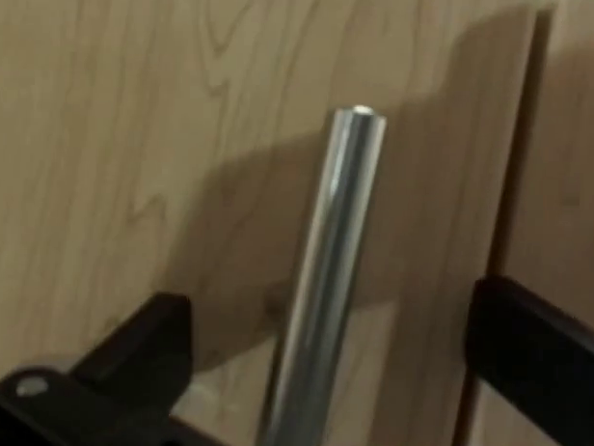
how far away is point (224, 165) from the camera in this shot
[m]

The range from the camera to point (224, 165) is 0.16 meters.

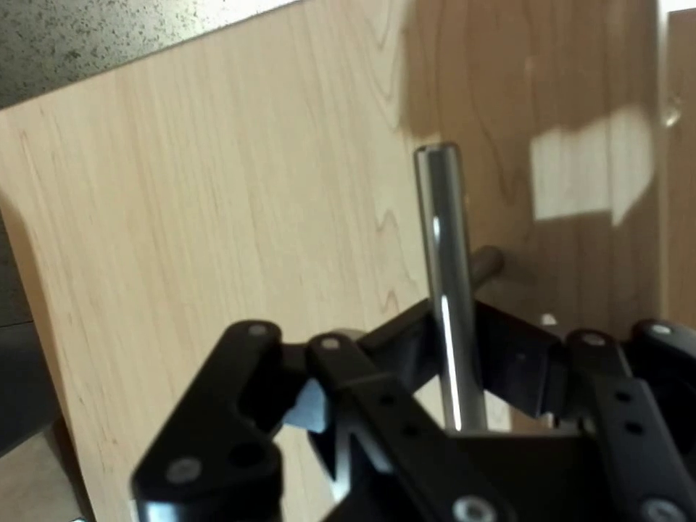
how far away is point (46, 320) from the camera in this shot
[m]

The range from the camera to point (46, 320) is 0.38 meters.

